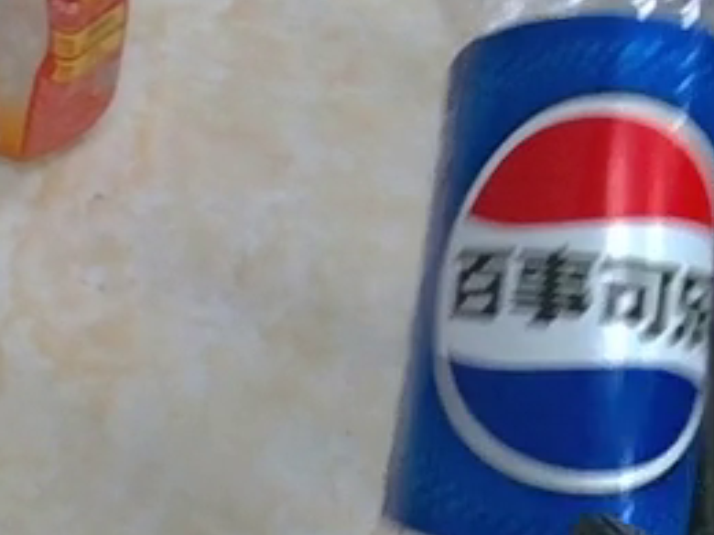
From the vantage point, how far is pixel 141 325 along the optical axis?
1.525 ft

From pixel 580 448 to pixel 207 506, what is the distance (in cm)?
27.1

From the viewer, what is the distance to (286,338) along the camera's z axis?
0.477 meters

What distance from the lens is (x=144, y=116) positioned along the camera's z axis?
0.550 m

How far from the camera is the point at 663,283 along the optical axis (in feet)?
0.546

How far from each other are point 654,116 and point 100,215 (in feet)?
1.195

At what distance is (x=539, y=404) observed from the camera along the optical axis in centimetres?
16.5

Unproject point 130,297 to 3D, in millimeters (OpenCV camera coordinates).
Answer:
(-92, 13, 474)

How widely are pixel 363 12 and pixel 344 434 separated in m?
0.275

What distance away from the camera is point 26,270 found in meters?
0.471

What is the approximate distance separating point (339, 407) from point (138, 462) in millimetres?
83

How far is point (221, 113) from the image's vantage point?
563mm

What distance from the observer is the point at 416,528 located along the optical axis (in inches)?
6.80

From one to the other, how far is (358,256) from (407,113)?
0.105 meters

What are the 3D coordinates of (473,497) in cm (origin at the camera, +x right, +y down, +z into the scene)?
(1.6, 3.3, 16.8)

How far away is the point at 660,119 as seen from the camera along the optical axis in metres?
0.168

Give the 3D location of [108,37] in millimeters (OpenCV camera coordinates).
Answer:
(-100, -91, 476)
